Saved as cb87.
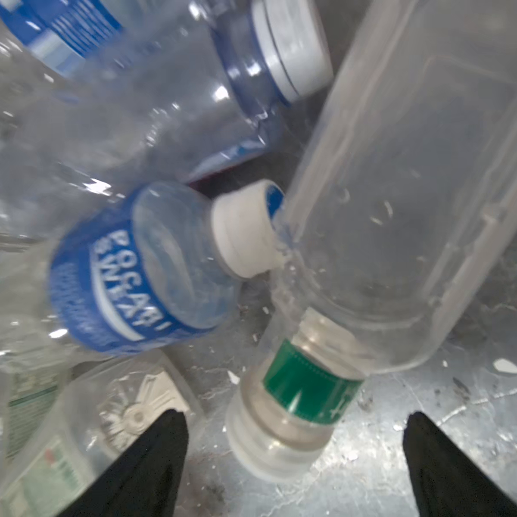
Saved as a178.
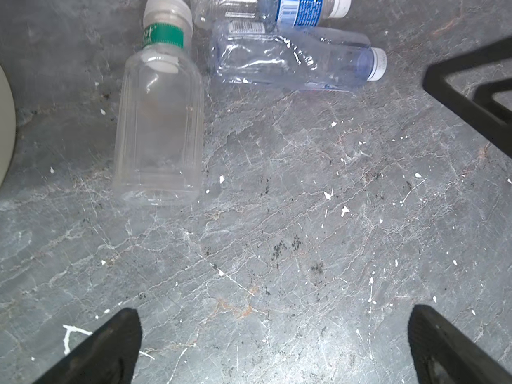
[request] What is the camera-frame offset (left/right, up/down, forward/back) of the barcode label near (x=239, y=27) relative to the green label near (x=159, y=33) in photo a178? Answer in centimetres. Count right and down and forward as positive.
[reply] 6.3, -1.1, 1.2
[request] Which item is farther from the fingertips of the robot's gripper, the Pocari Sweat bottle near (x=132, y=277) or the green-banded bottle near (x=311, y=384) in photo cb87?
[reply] Pocari Sweat bottle
